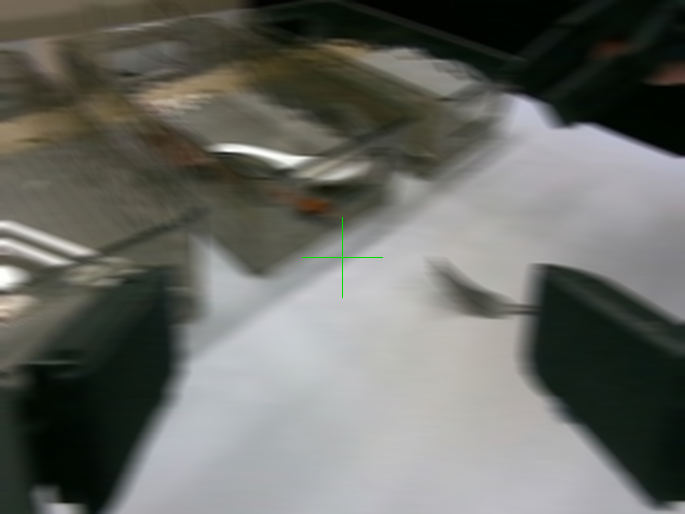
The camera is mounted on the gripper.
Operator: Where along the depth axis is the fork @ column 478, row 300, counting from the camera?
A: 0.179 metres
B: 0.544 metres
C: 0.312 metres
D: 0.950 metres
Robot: C
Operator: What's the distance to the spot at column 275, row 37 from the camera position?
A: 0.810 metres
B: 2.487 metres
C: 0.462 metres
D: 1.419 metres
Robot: C
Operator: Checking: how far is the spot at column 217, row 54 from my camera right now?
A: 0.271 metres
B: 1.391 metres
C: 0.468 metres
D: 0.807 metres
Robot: C
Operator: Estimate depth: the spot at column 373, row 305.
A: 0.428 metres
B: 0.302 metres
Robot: B
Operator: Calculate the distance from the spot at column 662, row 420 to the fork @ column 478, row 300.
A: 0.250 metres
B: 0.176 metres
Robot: A
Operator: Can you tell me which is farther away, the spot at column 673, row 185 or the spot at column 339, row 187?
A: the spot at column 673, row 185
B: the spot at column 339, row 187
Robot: A
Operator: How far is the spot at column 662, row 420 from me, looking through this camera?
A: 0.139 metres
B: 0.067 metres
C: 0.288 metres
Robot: B
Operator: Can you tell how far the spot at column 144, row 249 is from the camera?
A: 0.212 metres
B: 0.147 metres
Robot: A
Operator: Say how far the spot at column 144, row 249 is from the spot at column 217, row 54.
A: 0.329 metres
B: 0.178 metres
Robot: A
